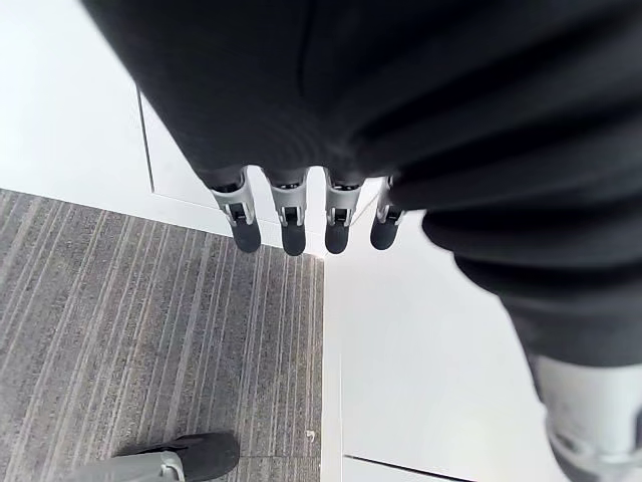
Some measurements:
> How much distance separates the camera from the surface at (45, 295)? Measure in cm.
48.6
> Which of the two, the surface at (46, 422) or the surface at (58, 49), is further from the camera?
surface at (46, 422)
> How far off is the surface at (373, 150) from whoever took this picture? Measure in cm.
6.6
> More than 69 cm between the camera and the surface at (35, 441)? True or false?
False.
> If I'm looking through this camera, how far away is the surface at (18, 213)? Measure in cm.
51.8
